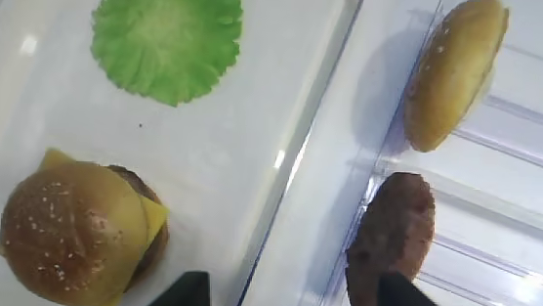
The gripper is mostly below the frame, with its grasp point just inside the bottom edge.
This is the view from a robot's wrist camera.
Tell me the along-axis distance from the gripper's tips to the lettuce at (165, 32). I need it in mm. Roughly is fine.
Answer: 282
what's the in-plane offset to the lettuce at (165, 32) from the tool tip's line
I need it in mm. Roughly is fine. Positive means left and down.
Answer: [+98, -51]
